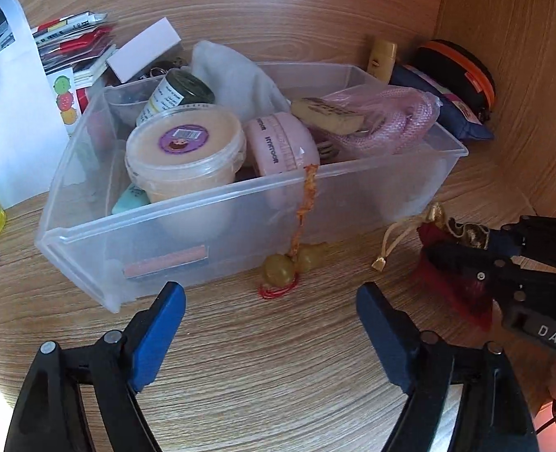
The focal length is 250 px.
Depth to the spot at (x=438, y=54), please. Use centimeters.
26.2 cm

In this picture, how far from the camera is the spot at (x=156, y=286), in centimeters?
13.0 cm

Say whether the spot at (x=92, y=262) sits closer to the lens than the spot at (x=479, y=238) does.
Yep

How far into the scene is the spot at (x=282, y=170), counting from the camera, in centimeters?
13.7 cm

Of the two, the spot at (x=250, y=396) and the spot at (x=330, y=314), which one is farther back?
The spot at (x=330, y=314)

